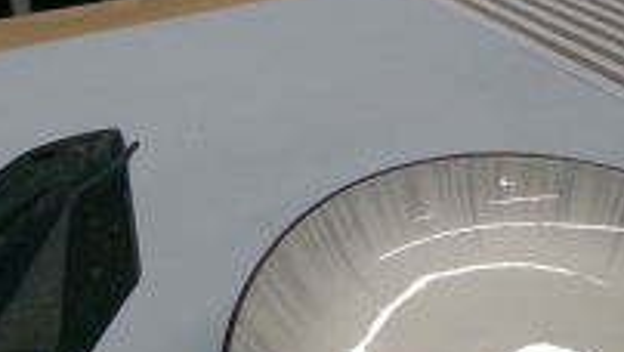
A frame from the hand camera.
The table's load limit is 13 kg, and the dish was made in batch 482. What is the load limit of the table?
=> 13 kg
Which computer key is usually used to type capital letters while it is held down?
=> The Shift key
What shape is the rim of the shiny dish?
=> Round
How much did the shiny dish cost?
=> I can't tell its price from the photo.
Give me the depth of the plate at 542,344.
=> Looks like 21.7 centimetres.
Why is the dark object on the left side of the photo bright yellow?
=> It isn't bright yellow; it is a very dark, blackish green.
